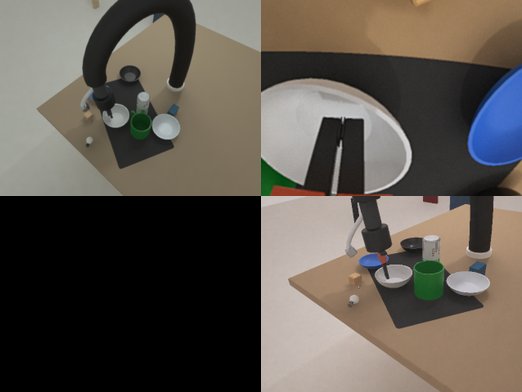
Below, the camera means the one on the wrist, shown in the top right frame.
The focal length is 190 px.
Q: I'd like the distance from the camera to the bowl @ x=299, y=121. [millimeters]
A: about 144 millimeters
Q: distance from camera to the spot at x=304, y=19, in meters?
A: about 0.099 meters
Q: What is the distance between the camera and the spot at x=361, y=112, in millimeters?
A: about 137 millimeters
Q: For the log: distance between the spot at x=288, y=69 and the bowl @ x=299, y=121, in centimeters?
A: about 4.7 centimeters
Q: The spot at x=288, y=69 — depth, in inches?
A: about 4.7 inches
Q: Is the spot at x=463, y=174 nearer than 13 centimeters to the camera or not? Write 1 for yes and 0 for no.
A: 0
